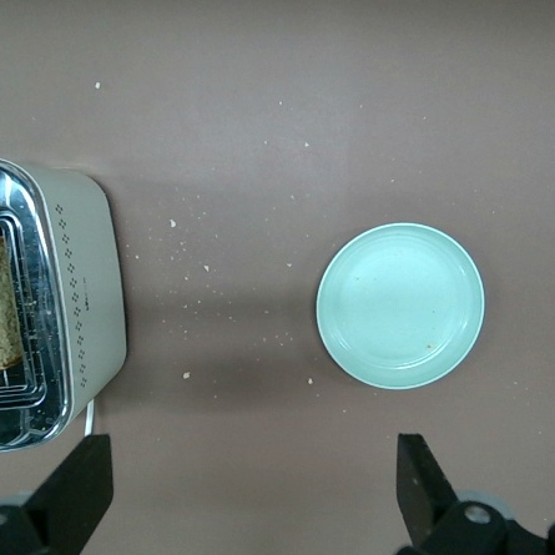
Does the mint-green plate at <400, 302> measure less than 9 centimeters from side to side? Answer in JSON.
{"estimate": false}
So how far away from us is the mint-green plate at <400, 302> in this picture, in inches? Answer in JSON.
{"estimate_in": 22.9}
